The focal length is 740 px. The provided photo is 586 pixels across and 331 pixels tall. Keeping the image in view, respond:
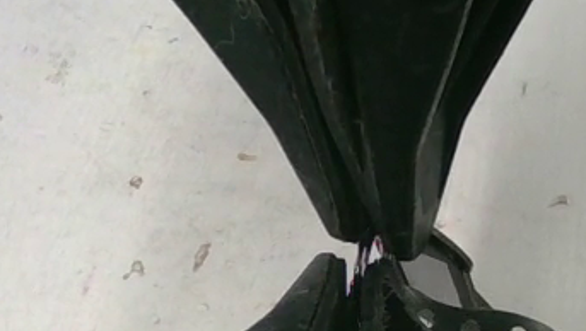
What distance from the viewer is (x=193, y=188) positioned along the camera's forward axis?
0.281m

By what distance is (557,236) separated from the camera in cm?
23.5

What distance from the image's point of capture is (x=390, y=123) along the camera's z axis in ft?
0.345

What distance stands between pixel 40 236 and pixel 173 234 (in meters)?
0.053

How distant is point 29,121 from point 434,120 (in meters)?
0.245

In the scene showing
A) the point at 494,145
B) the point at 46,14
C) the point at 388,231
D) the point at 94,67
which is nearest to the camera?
the point at 388,231

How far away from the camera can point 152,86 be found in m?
0.316

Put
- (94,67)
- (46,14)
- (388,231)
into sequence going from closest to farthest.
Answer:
(388,231)
(94,67)
(46,14)

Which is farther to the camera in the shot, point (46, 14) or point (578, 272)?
point (46, 14)

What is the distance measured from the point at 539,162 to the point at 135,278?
147 mm

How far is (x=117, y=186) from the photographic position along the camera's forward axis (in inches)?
11.44

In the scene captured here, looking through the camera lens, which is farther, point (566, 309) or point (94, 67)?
point (94, 67)

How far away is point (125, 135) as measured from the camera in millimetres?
304

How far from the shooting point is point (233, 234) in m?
0.265

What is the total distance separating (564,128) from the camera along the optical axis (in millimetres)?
257

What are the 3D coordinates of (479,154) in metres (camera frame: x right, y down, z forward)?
(0.067, -0.004, 0.259)

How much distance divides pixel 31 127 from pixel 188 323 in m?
0.120

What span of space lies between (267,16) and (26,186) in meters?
0.231

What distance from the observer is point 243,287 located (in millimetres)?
253

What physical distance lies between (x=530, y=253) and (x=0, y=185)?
20.5 cm

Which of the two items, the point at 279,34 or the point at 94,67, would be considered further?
the point at 94,67

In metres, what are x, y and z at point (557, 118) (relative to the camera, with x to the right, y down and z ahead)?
(0.096, -0.017, 0.259)

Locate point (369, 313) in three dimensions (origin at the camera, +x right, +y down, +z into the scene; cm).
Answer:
(1.2, 2.2, 10.9)
